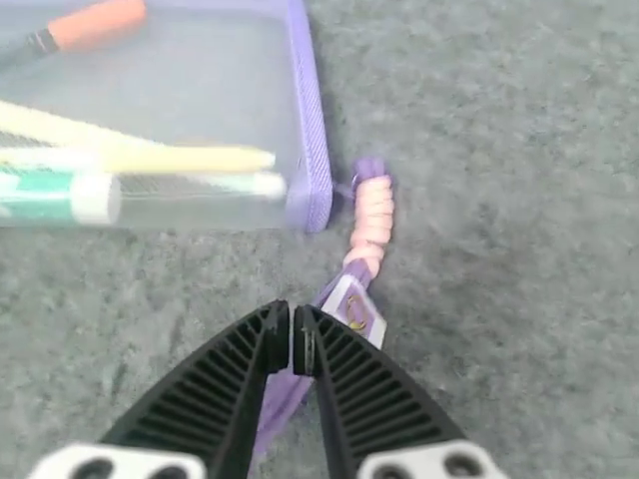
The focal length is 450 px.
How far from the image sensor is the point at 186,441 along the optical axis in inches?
3.17

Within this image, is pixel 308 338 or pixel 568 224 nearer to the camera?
pixel 308 338

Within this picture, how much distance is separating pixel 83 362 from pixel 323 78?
16.9 cm

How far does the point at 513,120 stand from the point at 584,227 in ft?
0.219

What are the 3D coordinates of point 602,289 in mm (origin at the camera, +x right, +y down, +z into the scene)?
(128, 23, 212)

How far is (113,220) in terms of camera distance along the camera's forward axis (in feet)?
0.585

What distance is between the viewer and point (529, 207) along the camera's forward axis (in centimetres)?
22.3

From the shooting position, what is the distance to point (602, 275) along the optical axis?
21.5 cm

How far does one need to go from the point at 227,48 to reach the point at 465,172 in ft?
0.444

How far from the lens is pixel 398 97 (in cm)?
23.6

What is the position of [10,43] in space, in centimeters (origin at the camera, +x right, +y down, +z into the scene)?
(-14.9, -9.2, 20.9)

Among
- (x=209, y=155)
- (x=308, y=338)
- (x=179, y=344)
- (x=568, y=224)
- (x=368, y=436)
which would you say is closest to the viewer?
(x=368, y=436)

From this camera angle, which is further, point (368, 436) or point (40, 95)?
point (40, 95)

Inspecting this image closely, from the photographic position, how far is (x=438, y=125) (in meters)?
0.233

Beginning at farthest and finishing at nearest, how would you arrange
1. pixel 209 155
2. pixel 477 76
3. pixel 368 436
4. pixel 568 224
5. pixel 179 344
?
1. pixel 477 76
2. pixel 568 224
3. pixel 209 155
4. pixel 179 344
5. pixel 368 436

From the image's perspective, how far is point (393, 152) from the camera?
0.727ft

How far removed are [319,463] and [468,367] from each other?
0.071 meters

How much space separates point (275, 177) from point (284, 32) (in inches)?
3.50

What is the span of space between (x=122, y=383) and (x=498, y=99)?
0.745 ft

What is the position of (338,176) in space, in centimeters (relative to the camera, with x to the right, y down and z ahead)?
(0.4, -3.0, 21.1)

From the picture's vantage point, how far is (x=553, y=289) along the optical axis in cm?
20.7

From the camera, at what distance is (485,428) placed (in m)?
0.178

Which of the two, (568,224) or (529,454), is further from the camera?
(568,224)
